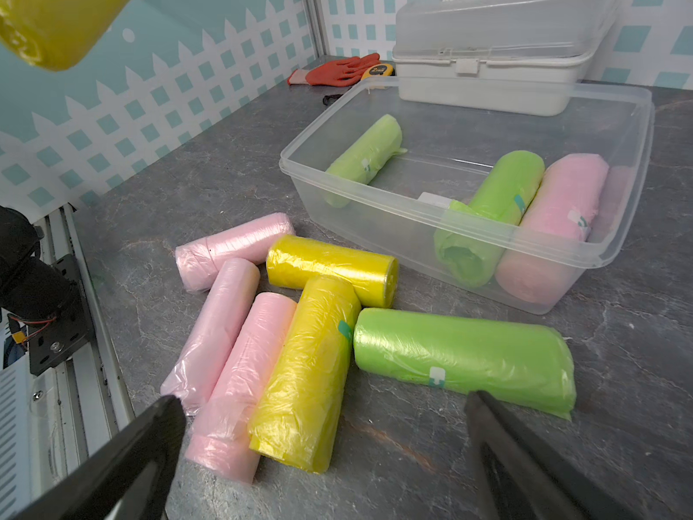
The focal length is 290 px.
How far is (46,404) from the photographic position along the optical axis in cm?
28.7

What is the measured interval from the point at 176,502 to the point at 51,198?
63.4 cm

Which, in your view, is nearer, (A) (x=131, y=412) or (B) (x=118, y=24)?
(A) (x=131, y=412)

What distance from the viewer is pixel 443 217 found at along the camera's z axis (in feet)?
0.755

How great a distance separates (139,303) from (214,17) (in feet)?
2.034

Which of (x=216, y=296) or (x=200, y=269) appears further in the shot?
(x=200, y=269)

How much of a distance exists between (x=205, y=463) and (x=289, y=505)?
0.068m

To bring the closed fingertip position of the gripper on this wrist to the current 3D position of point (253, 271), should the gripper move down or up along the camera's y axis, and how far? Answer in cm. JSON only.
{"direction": "up", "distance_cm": 3.6}

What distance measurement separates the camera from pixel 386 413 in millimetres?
238

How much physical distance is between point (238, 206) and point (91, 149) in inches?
15.57

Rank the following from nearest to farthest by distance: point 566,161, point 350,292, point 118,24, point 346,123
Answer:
point 350,292
point 566,161
point 346,123
point 118,24

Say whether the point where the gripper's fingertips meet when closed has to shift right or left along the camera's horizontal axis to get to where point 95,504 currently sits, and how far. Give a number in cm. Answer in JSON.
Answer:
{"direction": "left", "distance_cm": 4.5}

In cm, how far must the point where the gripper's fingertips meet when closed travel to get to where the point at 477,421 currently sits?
4.8

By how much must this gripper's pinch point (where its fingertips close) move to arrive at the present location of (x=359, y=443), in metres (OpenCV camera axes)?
(0.017, 0.083, 0.131)

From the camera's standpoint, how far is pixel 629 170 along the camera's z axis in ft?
0.740

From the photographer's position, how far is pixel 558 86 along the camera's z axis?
30.3cm

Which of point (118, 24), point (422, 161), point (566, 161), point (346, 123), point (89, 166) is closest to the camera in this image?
point (566, 161)

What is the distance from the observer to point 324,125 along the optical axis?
0.357 m

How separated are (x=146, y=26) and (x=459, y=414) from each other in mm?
792

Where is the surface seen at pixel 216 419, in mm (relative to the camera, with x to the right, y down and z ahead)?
(-94, 106, 204)

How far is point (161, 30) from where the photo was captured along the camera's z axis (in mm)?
557

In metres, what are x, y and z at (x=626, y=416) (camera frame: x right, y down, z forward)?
(0.186, 0.098, 0.215)

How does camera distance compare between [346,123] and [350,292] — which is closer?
[350,292]

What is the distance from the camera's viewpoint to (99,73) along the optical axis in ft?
1.687

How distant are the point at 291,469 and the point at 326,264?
0.517ft

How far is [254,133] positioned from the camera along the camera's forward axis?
0.582 m

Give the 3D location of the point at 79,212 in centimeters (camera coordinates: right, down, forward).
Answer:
(-53.1, -8.7, 52.9)
